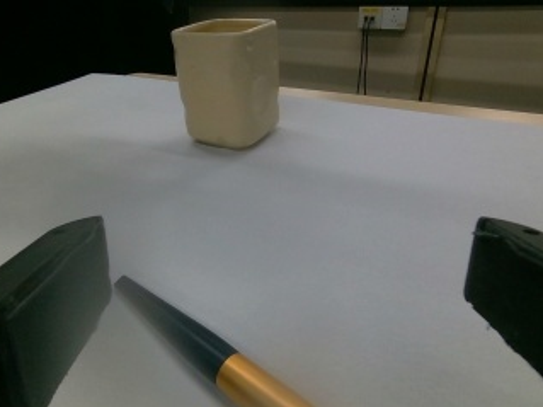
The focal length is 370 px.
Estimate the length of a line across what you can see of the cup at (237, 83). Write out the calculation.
Actual span ≈ 9.6 cm
Edge pixels: (180, 86), (278, 81)
Span in the image = √((278 − 180)² + (86 − 81)²) = 98 px
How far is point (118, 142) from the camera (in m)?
0.406
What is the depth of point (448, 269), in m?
0.213
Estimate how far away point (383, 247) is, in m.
0.233
